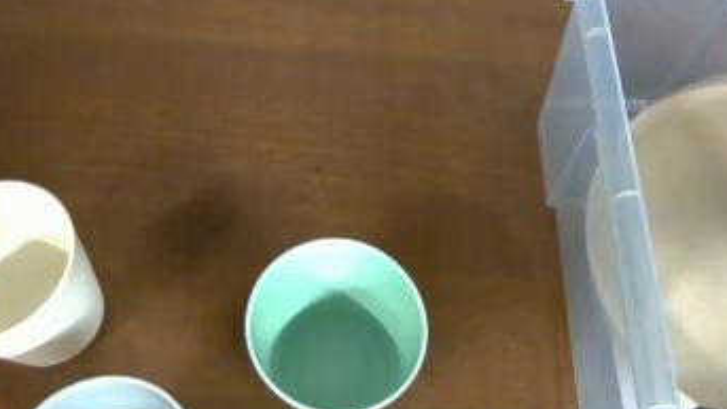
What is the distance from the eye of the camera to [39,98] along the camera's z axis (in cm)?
43.7

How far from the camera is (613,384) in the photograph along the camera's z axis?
1.123 ft

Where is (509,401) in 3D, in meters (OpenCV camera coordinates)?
(0.076, 0.103, 0.361)

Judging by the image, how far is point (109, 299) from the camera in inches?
14.85

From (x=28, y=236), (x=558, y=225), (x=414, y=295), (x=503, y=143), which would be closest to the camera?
(x=414, y=295)

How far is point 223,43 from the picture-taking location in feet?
1.520

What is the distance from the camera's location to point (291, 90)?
44.8 cm

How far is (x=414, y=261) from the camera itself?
1.297ft

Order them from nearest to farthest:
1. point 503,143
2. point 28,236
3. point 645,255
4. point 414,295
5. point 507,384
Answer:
point 645,255 → point 414,295 → point 28,236 → point 507,384 → point 503,143

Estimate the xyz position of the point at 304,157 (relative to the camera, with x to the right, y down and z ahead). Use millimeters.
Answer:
(-37, -29, 424)

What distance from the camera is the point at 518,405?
360 mm

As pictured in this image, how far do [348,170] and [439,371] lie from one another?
0.434 feet

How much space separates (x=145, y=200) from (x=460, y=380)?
0.209 metres

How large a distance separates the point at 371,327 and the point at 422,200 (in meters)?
0.091

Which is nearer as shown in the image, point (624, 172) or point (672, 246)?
point (624, 172)

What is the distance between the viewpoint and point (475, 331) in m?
0.377

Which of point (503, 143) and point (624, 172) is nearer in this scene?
point (624, 172)

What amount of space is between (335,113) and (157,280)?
15.1cm

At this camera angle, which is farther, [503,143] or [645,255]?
[503,143]

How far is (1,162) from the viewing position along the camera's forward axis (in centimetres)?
41.4

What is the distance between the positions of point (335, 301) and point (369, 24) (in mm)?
212

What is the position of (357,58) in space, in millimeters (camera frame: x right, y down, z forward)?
(-5, -98, 462)

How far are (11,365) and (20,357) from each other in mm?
50
